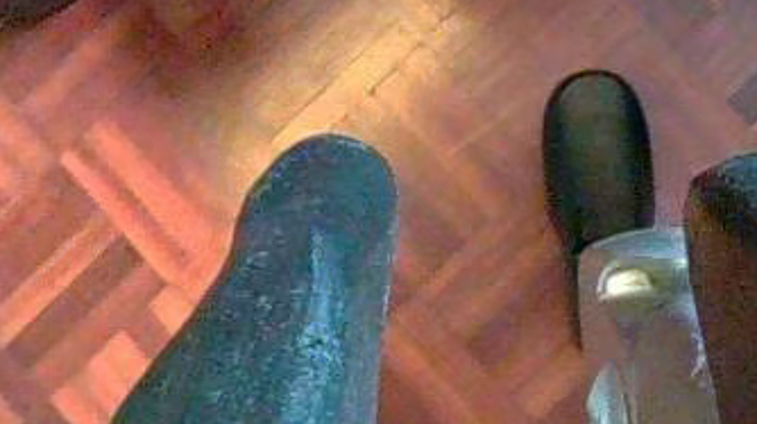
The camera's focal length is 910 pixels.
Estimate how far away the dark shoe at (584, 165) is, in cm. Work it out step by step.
Physical span ≈ 7.4 cm
Edges: (544, 172), (651, 156)
Span in pixels = √((651 - 544)² + (172 - 156)²) = 108 px
Distance = focal length · physical span / span in pixels = 910 · 7.4 / 108 = 62.4 cm
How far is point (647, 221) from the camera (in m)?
0.62
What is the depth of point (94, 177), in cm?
67.1
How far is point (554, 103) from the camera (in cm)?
64.0
